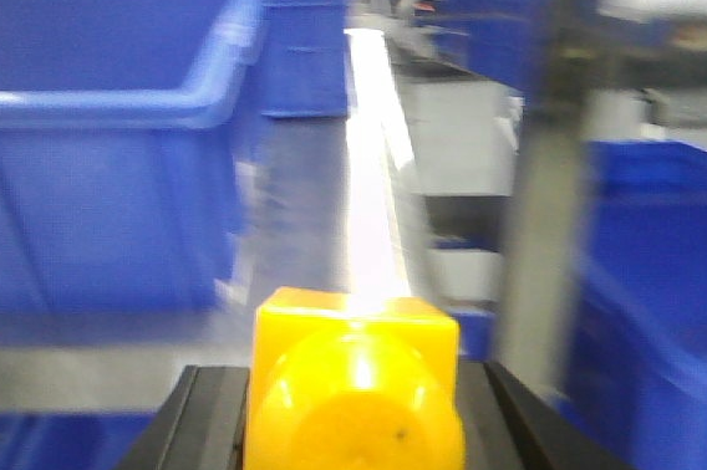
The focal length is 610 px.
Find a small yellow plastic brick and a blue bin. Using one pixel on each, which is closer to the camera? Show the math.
Small yellow plastic brick: at (354, 439), depth ≈ 8.0 cm
Blue bin: at (55, 458), depth ≈ 84.3 cm
Depths: 8.0 < 84.3
Closer: small yellow plastic brick
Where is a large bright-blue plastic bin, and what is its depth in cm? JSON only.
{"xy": [146, 187], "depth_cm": 38.8}
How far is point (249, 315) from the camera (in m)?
0.439
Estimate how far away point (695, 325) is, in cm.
77.8
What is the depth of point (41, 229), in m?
0.407
